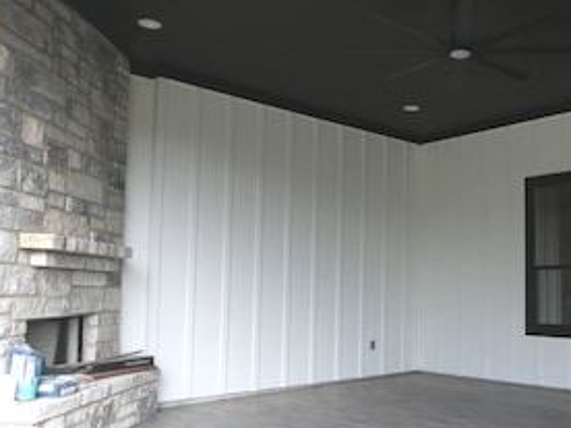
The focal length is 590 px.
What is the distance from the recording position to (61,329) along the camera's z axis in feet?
15.6

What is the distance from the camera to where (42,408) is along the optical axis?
3529 millimetres

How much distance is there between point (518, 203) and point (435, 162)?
138 centimetres

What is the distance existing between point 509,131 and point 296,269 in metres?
2.90

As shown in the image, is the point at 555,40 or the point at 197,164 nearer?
the point at 555,40

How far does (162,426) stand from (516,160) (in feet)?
14.8

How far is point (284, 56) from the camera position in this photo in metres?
5.22

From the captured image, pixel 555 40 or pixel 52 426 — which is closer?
pixel 52 426

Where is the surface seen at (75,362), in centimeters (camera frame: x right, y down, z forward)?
(-148, 111, 476)

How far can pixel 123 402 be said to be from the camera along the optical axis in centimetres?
451

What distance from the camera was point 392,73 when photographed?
538 cm

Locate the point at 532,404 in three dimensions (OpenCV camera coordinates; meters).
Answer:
(2.29, 1.77, 5.03)

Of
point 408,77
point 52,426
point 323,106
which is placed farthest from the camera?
point 323,106

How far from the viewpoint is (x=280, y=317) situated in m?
6.13

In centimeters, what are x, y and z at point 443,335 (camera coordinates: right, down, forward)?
(197, 151, 696)

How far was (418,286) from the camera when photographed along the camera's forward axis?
7.28m

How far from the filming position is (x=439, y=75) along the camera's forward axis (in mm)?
5301

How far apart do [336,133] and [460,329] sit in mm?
2758

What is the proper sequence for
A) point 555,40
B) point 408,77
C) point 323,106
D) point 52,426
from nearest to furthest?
1. point 52,426
2. point 555,40
3. point 408,77
4. point 323,106

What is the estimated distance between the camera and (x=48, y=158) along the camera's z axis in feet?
13.9

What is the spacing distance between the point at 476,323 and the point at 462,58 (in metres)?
3.51

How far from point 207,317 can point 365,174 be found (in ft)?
8.43
